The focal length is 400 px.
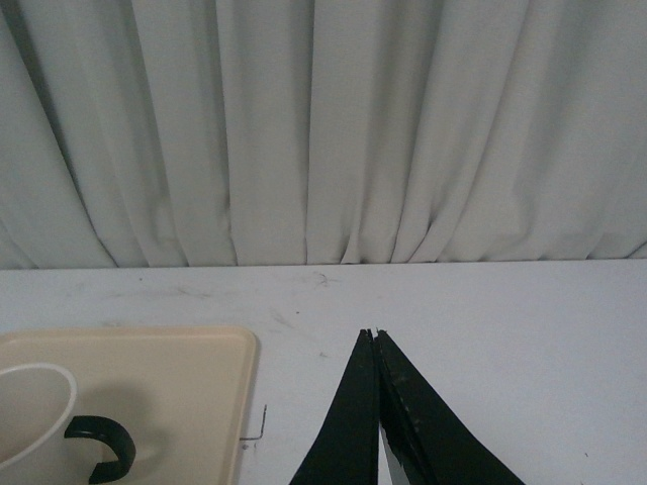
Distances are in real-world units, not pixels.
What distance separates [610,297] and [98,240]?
692 millimetres

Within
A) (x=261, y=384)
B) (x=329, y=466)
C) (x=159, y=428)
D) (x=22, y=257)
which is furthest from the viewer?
(x=22, y=257)

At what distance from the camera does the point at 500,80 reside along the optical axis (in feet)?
1.368

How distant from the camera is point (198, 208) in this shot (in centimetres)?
51.6

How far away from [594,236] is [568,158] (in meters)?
0.147

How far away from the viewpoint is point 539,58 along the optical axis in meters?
0.417

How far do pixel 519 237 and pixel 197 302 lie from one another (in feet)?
1.463

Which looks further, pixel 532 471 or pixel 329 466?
pixel 532 471

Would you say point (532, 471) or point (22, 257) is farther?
point (22, 257)

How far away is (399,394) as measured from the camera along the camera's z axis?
0.244 feet

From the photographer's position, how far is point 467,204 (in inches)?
20.58

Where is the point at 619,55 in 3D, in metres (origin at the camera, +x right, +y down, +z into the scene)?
(0.303, -0.197, 0.409)

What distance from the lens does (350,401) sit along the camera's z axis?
73 mm

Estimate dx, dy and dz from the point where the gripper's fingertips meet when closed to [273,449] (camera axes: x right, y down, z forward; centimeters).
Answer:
(-5.1, 15.1, 24.4)

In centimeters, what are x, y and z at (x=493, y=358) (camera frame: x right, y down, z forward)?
(18.4, 12.0, 43.4)

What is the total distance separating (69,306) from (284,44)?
1.377ft

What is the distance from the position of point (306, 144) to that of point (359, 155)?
63 millimetres

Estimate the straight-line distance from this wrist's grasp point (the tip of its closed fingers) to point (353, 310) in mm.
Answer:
407

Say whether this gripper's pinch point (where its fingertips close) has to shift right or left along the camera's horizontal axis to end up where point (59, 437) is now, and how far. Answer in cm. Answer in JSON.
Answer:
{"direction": "left", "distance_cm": 18.6}

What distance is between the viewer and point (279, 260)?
58.3cm

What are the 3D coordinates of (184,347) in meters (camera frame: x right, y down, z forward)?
(-0.156, 0.112, 0.448)

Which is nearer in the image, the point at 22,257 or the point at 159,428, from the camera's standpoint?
the point at 159,428

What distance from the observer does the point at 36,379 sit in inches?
12.52

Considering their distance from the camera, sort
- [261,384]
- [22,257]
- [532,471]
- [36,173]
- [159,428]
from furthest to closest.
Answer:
1. [22,257]
2. [36,173]
3. [261,384]
4. [159,428]
5. [532,471]

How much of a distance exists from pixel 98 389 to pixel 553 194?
1.873 ft

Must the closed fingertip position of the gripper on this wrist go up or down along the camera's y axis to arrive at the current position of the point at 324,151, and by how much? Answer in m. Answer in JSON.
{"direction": "up", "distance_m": 0.133}

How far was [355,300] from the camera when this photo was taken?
52.0 centimetres
